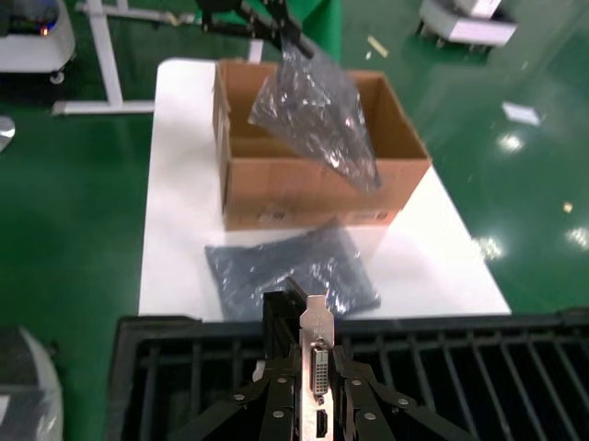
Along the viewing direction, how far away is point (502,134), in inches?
91.3 inches.
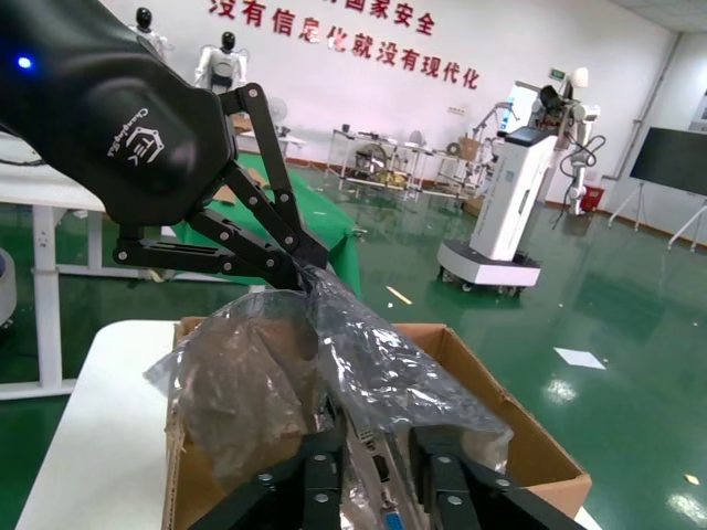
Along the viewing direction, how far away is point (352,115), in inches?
234.0 inches.
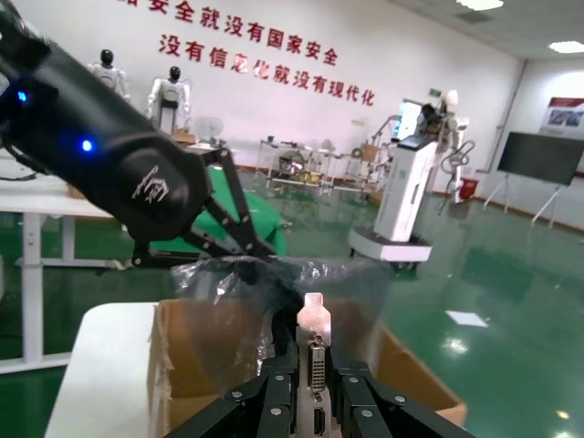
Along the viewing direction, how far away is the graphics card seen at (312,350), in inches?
5.7 inches.
